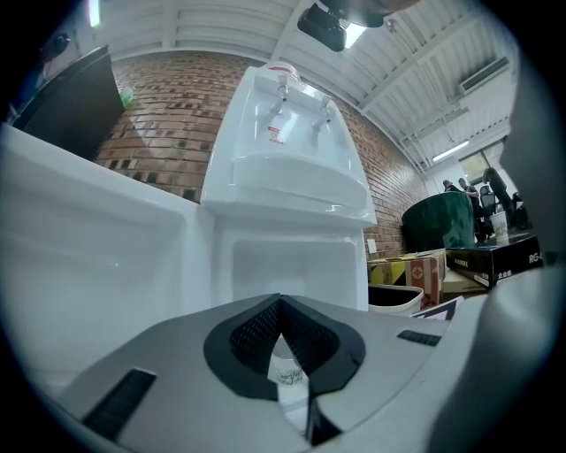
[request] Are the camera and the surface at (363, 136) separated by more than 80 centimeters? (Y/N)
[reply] Y
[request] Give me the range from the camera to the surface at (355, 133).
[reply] 115.3 centimeters.
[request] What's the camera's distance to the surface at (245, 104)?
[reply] That's 17.7 centimeters.
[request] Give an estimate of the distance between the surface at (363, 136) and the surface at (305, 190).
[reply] roughly 167.8 centimeters
